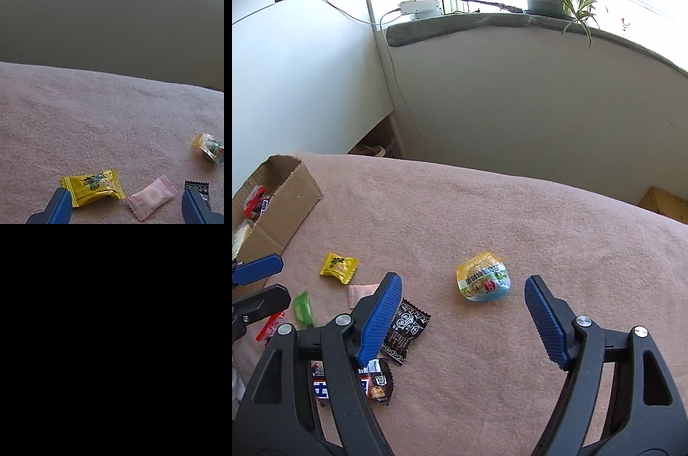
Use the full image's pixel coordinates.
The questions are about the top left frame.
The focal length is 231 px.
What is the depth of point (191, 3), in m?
0.62
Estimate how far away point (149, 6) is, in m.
0.61
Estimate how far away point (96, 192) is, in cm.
16.8
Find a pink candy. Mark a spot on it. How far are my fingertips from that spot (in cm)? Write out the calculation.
Where the fingertips would meet: pixel (126, 193), depth: about 13.1 cm
Pink candy: pixel (151, 198), depth: about 18.8 cm
Ahead = object depth - fingertip depth = 18.8 - 13.1 = 5.7 cm
Right of the fingertips: about 2.1 cm
Down from the fingertips: about 2.0 cm
Straight-line distance = sqrt(ahead^2 + right^2 + down^2) = sqrt(5.7^2 + 2.1^2 + 2.0^2) = 6.4 cm
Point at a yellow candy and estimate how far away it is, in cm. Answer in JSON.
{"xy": [94, 186], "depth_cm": 17.1}
